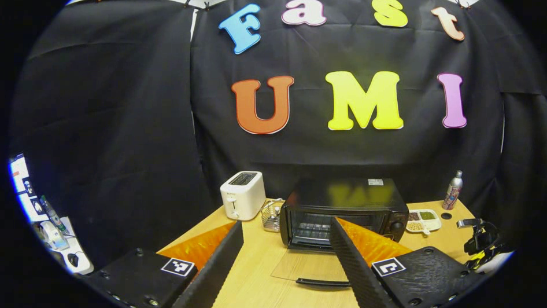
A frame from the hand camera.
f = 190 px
Q1. Which lies at the greater depth: the spot at (223,80) or the spot at (400,228)?
A1. the spot at (223,80)

Q2. Camera-to-spot at (148,103) range, in m?
A2. 0.661 metres

Q3. How far from the camera would you say the spot at (311,137) is, in m?
A3. 0.761 metres

Q4. Roughly how far is the spot at (223,80) from the spot at (419,67) in the actual scene, in m?
A4. 0.937 metres

